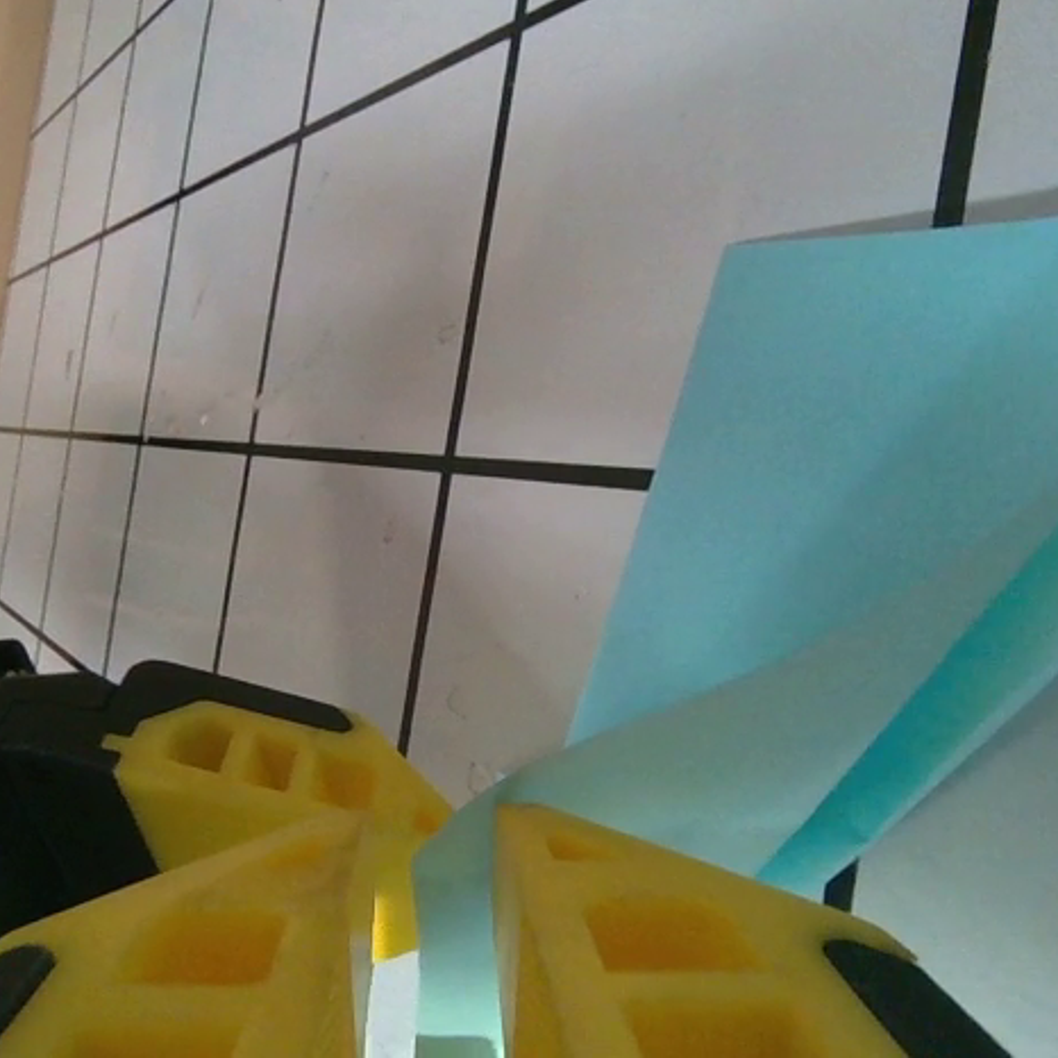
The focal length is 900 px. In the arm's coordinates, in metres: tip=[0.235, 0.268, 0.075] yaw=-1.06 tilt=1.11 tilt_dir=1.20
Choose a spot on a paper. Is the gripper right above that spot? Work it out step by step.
Paper: at (866, 491)
Where the gripper would land: (755, 831)
Gap right in the image ≈ 0.022 m
Gap up in the image ≈ 0.045 m
Image right, in the arm's axes = (cos(yaw), sin(yaw)) = (cos(-1.06), sin(-1.06)) = (0.489, -0.872)
Image up, in the arm's axes = (-sin(yaw), cos(yaw)) = (0.872, 0.489)
Move = gap right × image right + gap up × image up = 0.022 × (0.489, -0.872) + 0.045 × (0.872, 0.489) = (0.050, 0.003) m
New position = tip + move = (0.235, 0.268) + (0.050, 0.003) = (0.285, 0.271) m
Length of the move = √(0.050² + 0.003²) = 0.050 m
Lined up (within 0.02 m)? 0.050 ≥ 0.02, so no
